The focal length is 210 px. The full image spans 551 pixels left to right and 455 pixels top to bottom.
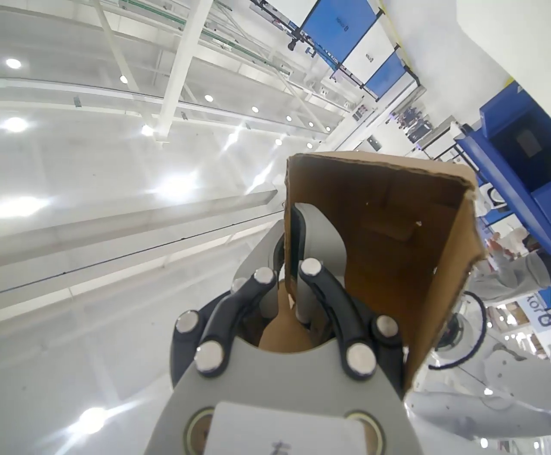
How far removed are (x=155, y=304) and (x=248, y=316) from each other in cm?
504.3

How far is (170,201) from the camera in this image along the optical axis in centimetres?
463.9

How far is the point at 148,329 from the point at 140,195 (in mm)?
2703

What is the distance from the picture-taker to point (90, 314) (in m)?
3.434

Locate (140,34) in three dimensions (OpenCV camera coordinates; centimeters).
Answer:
(-307.4, -380.9, 395.9)

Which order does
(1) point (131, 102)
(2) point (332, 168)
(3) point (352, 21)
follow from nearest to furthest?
(2) point (332, 168) < (3) point (352, 21) < (1) point (131, 102)

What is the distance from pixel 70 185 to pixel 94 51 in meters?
2.741

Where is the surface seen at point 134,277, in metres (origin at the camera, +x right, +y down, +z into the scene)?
(-3.178, 1.321, 4.141)

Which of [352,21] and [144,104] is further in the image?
[144,104]

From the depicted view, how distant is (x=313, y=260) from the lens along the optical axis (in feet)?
0.299

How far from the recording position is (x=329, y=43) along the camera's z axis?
3.500 meters

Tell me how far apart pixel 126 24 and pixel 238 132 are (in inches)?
123.92

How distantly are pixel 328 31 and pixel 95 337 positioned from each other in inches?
260.56

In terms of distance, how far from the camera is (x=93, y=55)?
364.3cm

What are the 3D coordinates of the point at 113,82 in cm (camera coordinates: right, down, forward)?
(-357.6, -275.1, 393.5)

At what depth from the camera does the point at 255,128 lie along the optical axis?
19.275 ft

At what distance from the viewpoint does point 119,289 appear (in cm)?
388.6

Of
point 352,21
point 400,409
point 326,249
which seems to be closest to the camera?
point 400,409

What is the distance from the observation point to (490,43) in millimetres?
450

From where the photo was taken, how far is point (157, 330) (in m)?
3.762

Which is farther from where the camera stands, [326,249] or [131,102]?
[131,102]

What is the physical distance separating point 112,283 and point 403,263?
535.0 cm

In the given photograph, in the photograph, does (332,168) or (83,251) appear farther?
(83,251)
